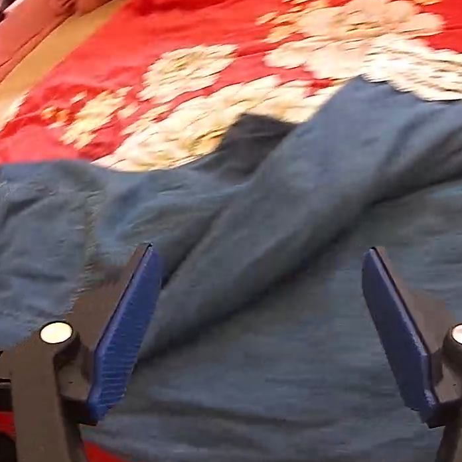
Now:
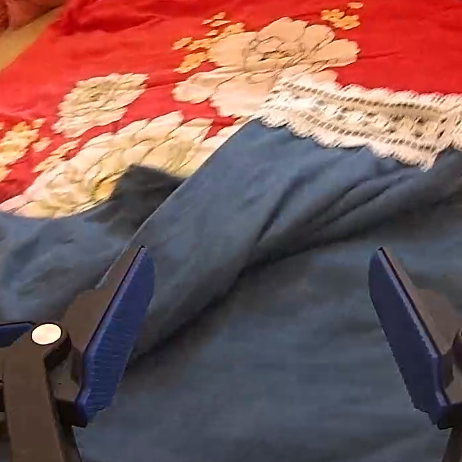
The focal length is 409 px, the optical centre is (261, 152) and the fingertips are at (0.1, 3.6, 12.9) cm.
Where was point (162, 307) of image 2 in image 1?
[291, 236]
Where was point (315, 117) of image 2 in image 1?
[413, 76]
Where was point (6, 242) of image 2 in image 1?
[106, 191]
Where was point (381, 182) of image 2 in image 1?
out of view
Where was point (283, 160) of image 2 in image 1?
[391, 109]
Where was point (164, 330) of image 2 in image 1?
[293, 259]
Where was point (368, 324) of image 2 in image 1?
out of view
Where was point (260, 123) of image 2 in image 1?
[363, 79]
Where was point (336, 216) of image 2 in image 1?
[448, 156]
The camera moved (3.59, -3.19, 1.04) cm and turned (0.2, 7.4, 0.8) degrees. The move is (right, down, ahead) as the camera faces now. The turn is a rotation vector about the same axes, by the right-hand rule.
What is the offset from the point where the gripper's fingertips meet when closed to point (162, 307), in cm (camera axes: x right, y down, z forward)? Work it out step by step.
Same point in image 1: (291, 236)
Lens distortion: too large to triangulate
Depth by eye ≈ 17.8 cm
Right of the camera ≈ -4.6 cm
Down from the camera ≈ 7.2 cm
Offset = (right, down, depth) − fingertips = (-4.6, 7.2, 17.8) − (0.1, 3.6, 12.9) = (-4.7, 3.6, 4.9) cm
If I closed now, would that point be between the fingertips? no
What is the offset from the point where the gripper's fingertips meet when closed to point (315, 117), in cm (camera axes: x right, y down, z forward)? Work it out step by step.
Same point in image 1: (413, 76)
Lens distortion: too large to triangulate
Depth by eye ≈ 28.5 cm
Right of the camera = (x − centre x) × depth ÷ focal length = (315 − 261) × 28.5 ÷ 409 = 3.8 cm
Down from the camera = (y − centre y) × depth ÷ focal length = (117 − 152) × 28.5 ÷ 409 = -2.4 cm
Offset = (right, down, depth) − fingertips = (3.8, -2.4, 28.5) − (0.1, 3.6, 12.9) = (3.7, -6.0, 15.6) cm
If I closed now, would that point be between the fingertips? no
